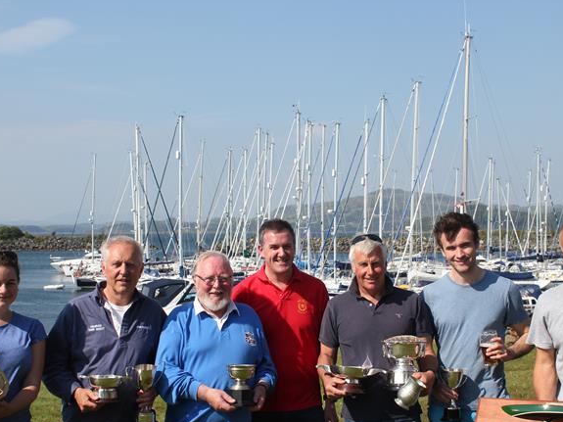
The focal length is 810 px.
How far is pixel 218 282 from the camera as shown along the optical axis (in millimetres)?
5641

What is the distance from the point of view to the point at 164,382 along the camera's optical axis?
18.0 ft

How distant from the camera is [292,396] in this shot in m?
6.03

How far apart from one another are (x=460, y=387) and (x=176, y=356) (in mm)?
2084

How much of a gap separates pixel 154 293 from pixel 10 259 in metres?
20.0

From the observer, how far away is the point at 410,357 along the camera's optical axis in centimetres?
548

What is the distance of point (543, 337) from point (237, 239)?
61075 mm

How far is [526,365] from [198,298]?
534 inches

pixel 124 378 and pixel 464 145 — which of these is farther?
pixel 464 145

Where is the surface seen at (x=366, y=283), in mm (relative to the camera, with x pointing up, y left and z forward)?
(-522, -613, 5815)

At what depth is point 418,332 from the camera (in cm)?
578

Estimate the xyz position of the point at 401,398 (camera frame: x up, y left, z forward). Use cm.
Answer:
(-126, -81, 543)

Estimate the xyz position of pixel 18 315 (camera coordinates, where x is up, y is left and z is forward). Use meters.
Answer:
(-0.71, 1.79, 5.54)

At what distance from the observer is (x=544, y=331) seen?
5.38m

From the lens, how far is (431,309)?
6007 mm

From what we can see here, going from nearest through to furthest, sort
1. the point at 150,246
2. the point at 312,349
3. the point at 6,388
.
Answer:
the point at 6,388
the point at 312,349
the point at 150,246

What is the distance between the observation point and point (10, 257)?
5.61 metres

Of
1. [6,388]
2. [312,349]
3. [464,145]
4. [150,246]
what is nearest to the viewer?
[6,388]

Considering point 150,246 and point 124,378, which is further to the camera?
point 150,246

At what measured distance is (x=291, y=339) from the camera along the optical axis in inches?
241

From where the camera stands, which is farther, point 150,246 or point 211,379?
point 150,246

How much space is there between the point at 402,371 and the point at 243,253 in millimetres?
60975

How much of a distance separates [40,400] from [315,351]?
33.0ft
